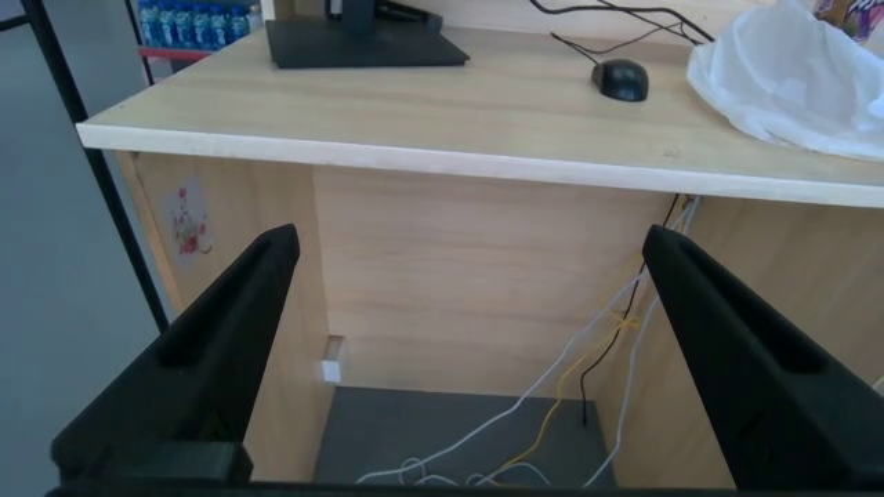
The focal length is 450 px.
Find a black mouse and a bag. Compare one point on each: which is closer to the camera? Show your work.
Black mouse: pixel (618, 75), depth ≈ 47.1 cm
Bag: pixel (783, 75), depth ≈ 38.5 cm
Depths: 38.5 < 47.1
Closer: bag
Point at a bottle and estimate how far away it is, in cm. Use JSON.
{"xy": [235, 21], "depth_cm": 122.3}
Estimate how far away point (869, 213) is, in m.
0.524
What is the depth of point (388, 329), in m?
1.105
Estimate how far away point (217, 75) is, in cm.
45.9
